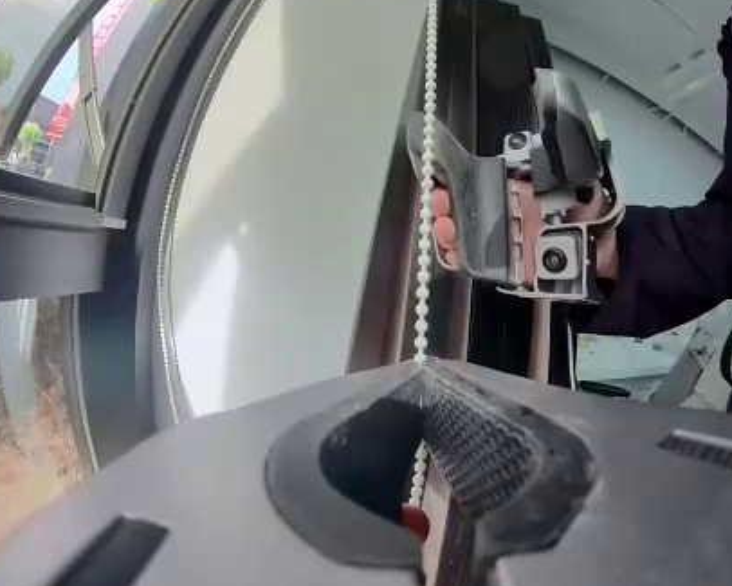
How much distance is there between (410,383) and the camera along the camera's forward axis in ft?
0.337

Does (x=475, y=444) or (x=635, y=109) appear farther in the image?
(x=635, y=109)

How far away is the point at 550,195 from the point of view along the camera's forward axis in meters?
0.145

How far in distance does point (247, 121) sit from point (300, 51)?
0.379ft

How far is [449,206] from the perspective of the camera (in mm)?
172

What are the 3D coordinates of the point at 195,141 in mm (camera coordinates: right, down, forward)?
(-214, -171, 277)

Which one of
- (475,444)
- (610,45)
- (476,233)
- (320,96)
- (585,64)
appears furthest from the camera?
(585,64)

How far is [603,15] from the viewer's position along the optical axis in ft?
2.323

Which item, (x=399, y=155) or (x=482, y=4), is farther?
(x=482, y=4)

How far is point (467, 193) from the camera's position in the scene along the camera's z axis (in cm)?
17.4

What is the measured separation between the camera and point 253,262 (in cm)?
29.4

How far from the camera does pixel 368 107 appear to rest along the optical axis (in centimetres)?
26.9

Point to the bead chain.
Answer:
[428,136]

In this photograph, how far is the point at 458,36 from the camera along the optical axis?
300 mm

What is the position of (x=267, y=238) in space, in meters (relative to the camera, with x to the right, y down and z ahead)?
(-0.108, -0.056, 0.290)

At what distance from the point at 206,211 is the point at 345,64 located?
24.4 cm

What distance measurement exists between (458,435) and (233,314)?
0.893 ft

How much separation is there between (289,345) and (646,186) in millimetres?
2475
